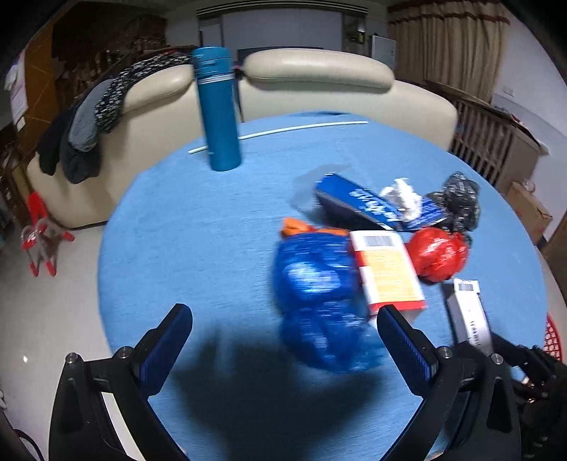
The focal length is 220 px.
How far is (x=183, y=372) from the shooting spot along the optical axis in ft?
0.454

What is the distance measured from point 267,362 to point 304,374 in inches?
1.16

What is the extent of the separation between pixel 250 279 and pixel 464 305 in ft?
0.695

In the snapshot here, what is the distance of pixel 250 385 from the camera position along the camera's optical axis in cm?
13.6

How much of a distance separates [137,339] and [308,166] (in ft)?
1.189

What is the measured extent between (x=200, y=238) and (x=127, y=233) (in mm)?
123

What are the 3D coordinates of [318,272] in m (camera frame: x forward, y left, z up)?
(0.141, -0.023, -0.020)

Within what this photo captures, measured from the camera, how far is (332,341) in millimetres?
121

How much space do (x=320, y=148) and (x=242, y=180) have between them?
8.00 inches

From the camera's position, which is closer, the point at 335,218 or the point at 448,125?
the point at 335,218

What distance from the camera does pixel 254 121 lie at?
23.35 inches

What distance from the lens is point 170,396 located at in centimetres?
12.2

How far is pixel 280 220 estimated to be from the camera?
0.267 meters

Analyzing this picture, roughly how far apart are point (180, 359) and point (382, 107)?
871 mm

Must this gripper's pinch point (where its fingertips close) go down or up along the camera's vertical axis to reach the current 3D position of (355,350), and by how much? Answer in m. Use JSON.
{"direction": "down", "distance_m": 0.032}

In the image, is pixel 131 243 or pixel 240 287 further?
pixel 131 243

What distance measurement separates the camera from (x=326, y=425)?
112 mm

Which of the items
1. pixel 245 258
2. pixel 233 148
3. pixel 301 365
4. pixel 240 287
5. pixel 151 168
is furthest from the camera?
pixel 151 168

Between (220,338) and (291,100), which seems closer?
(220,338)

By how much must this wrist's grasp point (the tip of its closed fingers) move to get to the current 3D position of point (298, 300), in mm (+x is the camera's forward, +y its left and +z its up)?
(7, -10, -2)

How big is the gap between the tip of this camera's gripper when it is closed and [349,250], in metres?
0.068

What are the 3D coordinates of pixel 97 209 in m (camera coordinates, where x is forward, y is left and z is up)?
(0.906, 1.077, 0.190)

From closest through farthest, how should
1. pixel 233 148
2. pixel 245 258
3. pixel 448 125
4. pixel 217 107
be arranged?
pixel 245 258 < pixel 217 107 < pixel 233 148 < pixel 448 125

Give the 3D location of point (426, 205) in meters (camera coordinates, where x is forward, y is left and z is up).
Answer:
(0.231, -0.183, 0.047)

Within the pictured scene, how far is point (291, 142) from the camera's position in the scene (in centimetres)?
45.6

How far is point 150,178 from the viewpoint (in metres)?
0.365

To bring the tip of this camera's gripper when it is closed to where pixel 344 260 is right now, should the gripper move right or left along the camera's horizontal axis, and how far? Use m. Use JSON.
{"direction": "right", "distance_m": 0.044}
